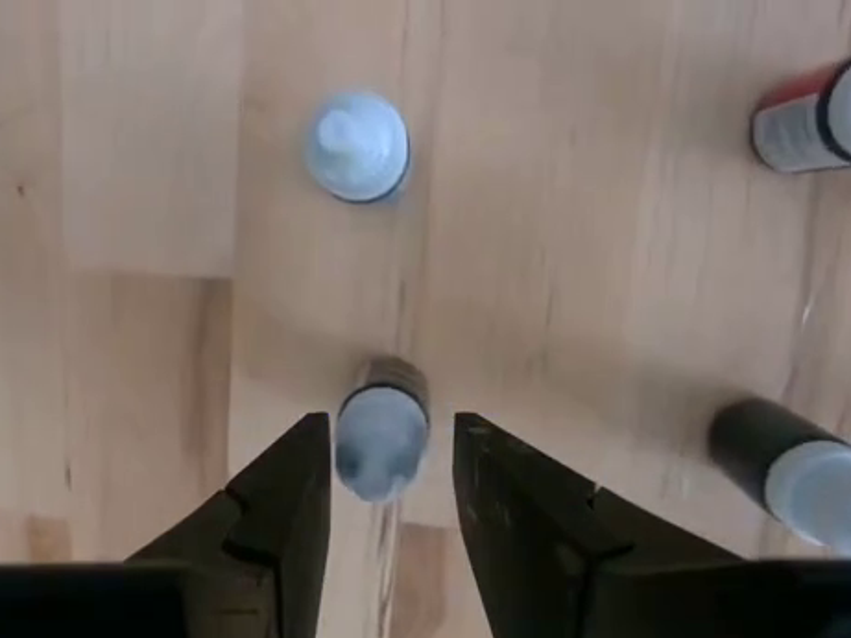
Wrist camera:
Where along the depth axis is the small white-capped bottle at pixel (x=383, y=434), counting from the camera, in centimetres? A rough figure will do. Spell it out.
eleven centimetres
